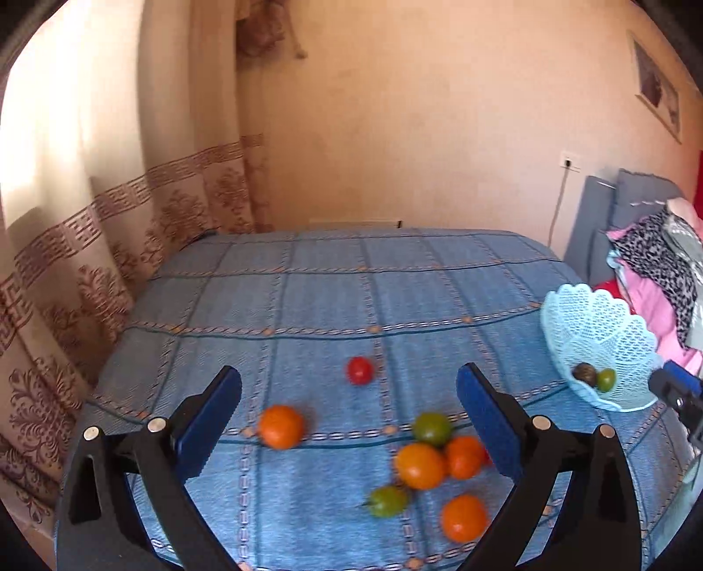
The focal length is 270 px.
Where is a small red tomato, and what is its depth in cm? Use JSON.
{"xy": [360, 369], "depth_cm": 25.4}
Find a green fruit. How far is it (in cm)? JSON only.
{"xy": [433, 427], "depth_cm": 19.6}
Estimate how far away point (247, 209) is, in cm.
76.2
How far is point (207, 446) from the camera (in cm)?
6.9
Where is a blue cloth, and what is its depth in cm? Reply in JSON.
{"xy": [281, 308], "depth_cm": 34.6}
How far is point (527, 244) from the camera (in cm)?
50.8
